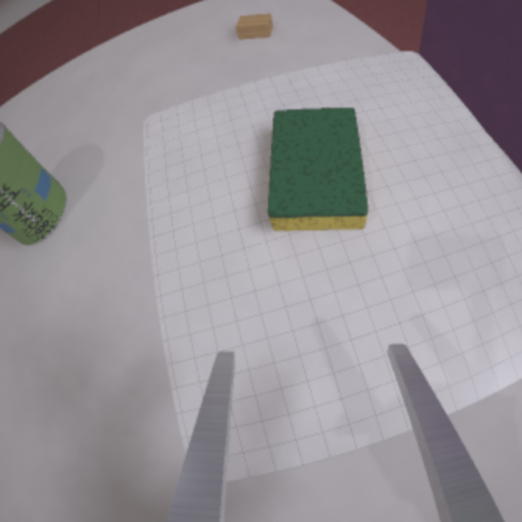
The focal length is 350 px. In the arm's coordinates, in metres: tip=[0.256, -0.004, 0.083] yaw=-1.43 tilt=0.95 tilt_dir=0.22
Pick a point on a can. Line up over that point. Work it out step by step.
Can: pixel (7, 184)
Spot straight below the gripper: (316, 373)
Gap right in the image ≈ -0.235 m
Gap up in the image ≈ 0.135 m
Image right, in the arm's axes = (cos(yaw), sin(yaw)) = (cos(-1.43), sin(-1.43)) = (0.140, -0.990)
Image up, in the arm's axes = (-sin(yaw), cos(yaw)) = (0.990, 0.140)
Move = gap right × image right + gap up × image up = -0.235 × (0.140, -0.990) + 0.135 × (0.990, 0.140) = (0.101, 0.252) m
Goal = tip + move = (0.256, -0.004) + (0.101, 0.252) = (0.357, 0.248) m
Distance to move = √(0.101² + 0.252²) = 0.271 m
Lined up before moving (within 0.02 m)? 0.271 ≥ 0.02, so no
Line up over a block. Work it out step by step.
Block: pixel (254, 27)
Spot straight below the gripper: (316, 373)
Gap right in the image ≈ -0.037 m
Gap up in the image ≈ 0.389 m
Image right, in the arm's axes = (cos(yaw), sin(yaw)) = (cos(-1.43), sin(-1.43)) = (0.140, -0.990)
Image up, in the arm's axes = (-sin(yaw), cos(yaw)) = (0.990, 0.140)
Move = gap right × image right + gap up × image up = -0.037 × (0.140, -0.990) + 0.389 × (0.990, 0.140) = (0.380, 0.091) m
Goal = tip + move = (0.256, -0.004) + (0.380, 0.091) = (0.636, 0.087) m
Distance to move = √(0.380² + 0.091²) = 0.391 m
Lined up before moving (within 0.02 m)? 0.391 ≥ 0.02, so no
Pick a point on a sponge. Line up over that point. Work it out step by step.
Sponge: pixel (317, 170)
Spot straight below the gripper: (316, 373)
Gap right in the image ≈ 0.012 m
Gap up in the image ≈ 0.139 m
Image right, in the arm's axes = (cos(yaw), sin(yaw)) = (cos(-1.43), sin(-1.43)) = (0.140, -0.990)
Image up, in the arm's axes = (-sin(yaw), cos(yaw)) = (0.990, 0.140)
Move = gap right × image right + gap up × image up = 0.012 × (0.140, -0.990) + 0.139 × (0.990, 0.140) = (0.139, 0.008) m
Goal = tip + move = (0.256, -0.004) + (0.139, 0.008) = (0.395, 0.004) m
Distance to move = √(0.139² + 0.008²) = 0.139 m
Lined up before moving (within 0.02 m)? 0.139 ≥ 0.02, so no
